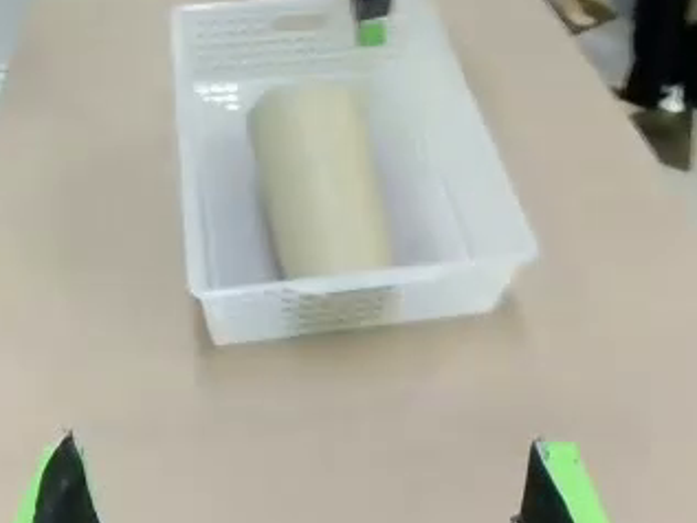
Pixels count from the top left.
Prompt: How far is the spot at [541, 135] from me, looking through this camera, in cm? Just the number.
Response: 68

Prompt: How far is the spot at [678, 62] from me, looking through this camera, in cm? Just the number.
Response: 208

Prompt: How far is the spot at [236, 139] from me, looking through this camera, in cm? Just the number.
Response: 65

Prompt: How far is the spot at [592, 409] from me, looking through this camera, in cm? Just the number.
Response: 48

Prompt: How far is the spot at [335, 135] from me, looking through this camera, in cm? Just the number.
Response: 51

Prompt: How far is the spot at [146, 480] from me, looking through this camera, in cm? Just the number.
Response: 43

